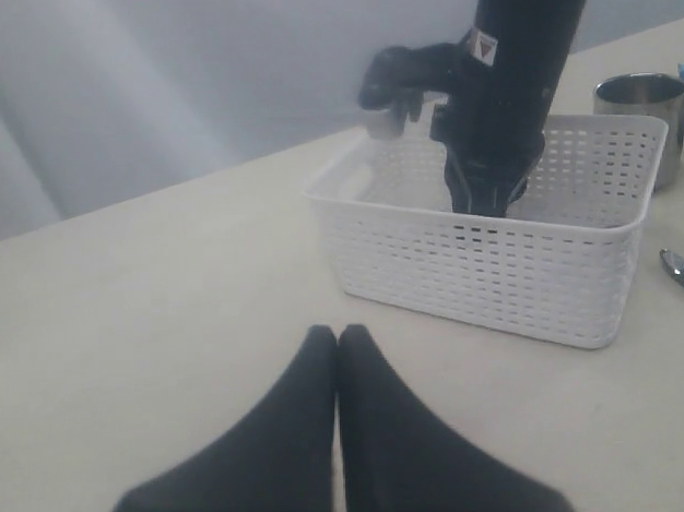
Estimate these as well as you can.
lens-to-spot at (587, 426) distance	12.2 in.
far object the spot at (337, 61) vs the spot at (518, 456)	The spot at (337, 61).
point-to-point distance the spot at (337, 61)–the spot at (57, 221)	18.7 in.
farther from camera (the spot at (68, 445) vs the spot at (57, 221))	The spot at (57, 221).
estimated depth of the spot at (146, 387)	16.4 in.
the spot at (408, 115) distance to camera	13.8 in.
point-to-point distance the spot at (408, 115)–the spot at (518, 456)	8.5 in.
